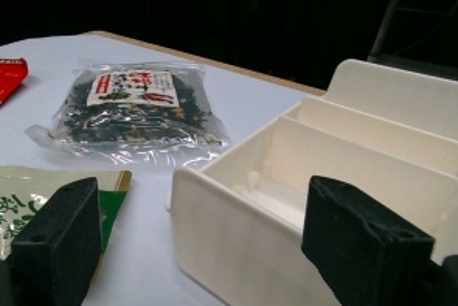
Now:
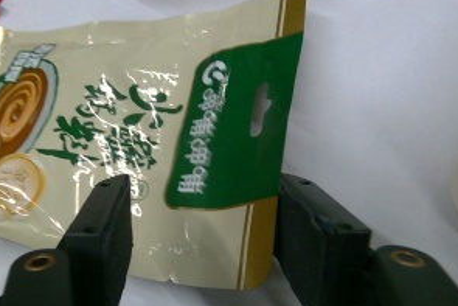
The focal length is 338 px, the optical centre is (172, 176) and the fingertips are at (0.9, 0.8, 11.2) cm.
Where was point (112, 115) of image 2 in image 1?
[15, 214]
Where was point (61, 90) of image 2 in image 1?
out of view
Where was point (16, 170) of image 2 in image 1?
out of view
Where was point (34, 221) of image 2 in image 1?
out of view
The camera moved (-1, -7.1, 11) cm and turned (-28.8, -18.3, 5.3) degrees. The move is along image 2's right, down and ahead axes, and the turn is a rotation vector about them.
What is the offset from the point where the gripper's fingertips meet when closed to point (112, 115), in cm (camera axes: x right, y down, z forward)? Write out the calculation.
Match in image 1: (15, 214)
Lens distortion: small
Corrected for the turn = (15, 214) rotated by (28.8, 18.3, -5.3) degrees = (125, 50)
Disparity in y = 50 - 115 = -65 px
Pixels from centre = 50 - 176 = -126 px
Depth = (focal length × move down - pixels from centre × move ahead) / disparity = (338 × (-7.1) - (-126) × 11) / (-65) = (-2399.8 - (-1386)) / (-65) = -1013.8 / (-65) = 15.6 cm
Right of the camera = (x - centre x) × depth / focal length = (112 - 172) × 15.6 / 338 = -2.8 cm
Down from the camera = (y - centre y) × depth / focal length = (115 - 176) × 15.6 / 338 = -2.8 cm
Offset = (right, down, depth) - fingertips = (-2.8, -2.8, 15.6) - (0.9, 0.8, 11.2) = (-3.7, -3.6, 4.4) cm
Would closing now pinch that exact spot? no
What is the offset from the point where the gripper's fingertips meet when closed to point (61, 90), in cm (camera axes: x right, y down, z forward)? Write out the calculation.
Match in image 1: out of view, so can't triangulate
Depth ≈ 16.3 cm
Right of the camera = (x - centre x) × depth / focal length = (61 - 172) × 16.3 / 338 = -5.4 cm
Down from the camera = (y - centre y) × depth / focal length = (90 - 176) × 16.3 / 338 = -4.1 cm
Offset = (right, down, depth) - fingertips = (-5.4, -4.1, 16.3) - (0.9, 0.8, 11.2) = (-6.3, -4.9, 5.1) cm
Would closing now pinch that exact spot? no
